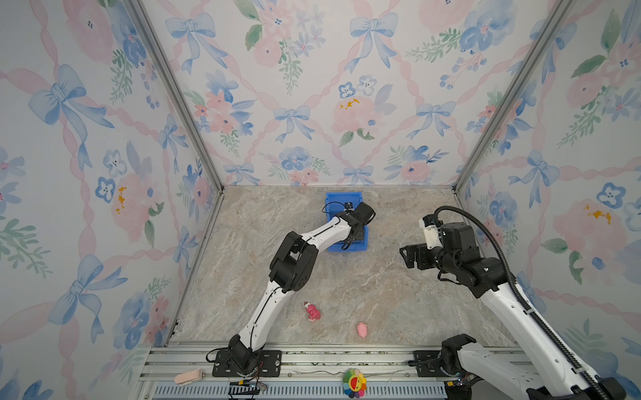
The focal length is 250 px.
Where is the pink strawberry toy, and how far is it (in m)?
(313, 314), 0.818 m
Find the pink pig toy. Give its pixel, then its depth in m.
(362, 328), 0.808 m
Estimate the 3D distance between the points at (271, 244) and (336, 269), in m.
0.287
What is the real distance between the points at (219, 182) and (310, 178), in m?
0.449
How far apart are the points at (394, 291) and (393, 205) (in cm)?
41.1
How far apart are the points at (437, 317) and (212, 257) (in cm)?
85.7
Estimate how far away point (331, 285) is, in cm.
91.7
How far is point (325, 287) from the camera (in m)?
0.913
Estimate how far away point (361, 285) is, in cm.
91.6
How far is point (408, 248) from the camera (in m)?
0.685
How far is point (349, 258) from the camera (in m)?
0.986
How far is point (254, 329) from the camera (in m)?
0.641
